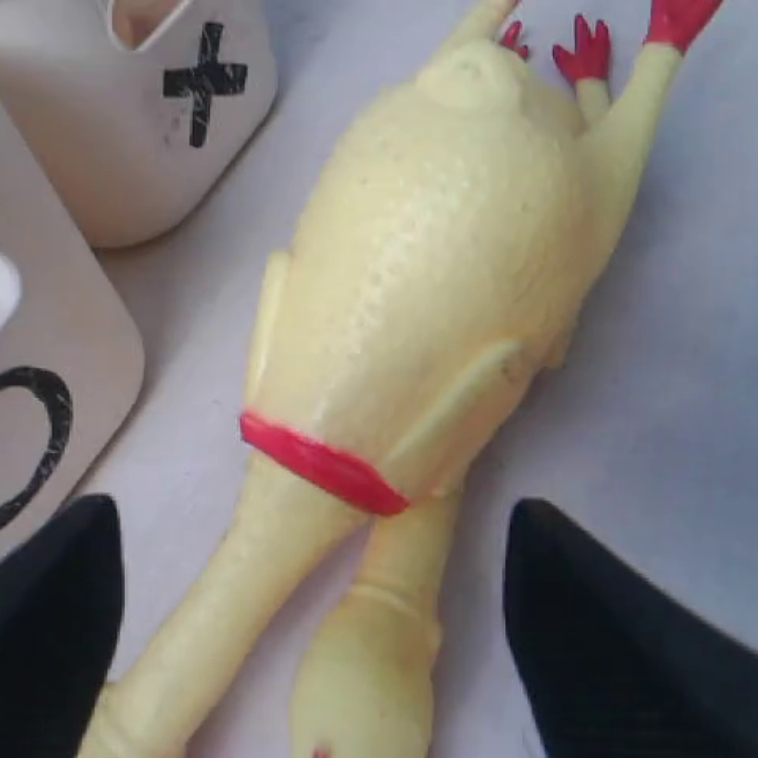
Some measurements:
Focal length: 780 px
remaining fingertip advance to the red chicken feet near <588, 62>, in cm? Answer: 30.0 centimeters.
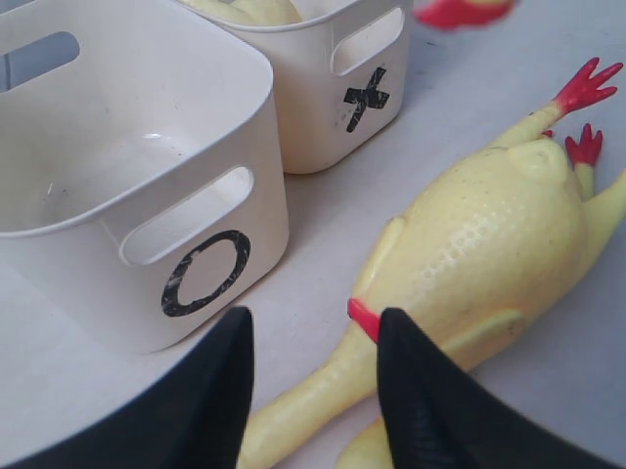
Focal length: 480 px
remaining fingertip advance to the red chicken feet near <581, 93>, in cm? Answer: 20.4 centimeters.
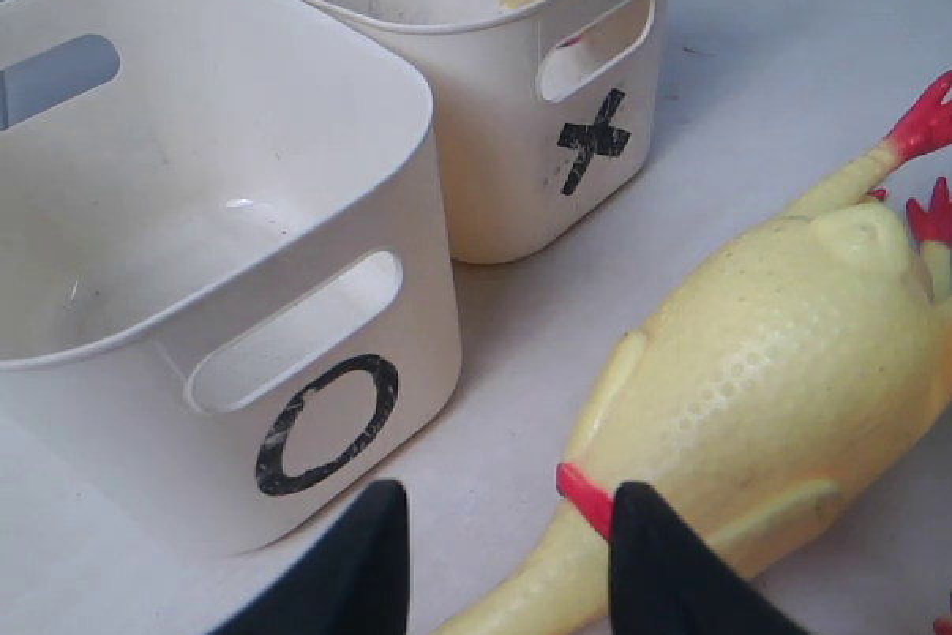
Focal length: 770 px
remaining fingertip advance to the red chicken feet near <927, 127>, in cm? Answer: 20.5 centimeters.
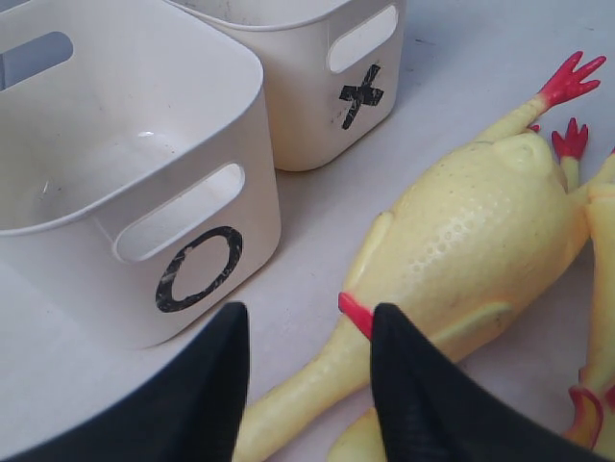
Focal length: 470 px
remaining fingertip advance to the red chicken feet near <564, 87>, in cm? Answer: 20.5 centimeters.
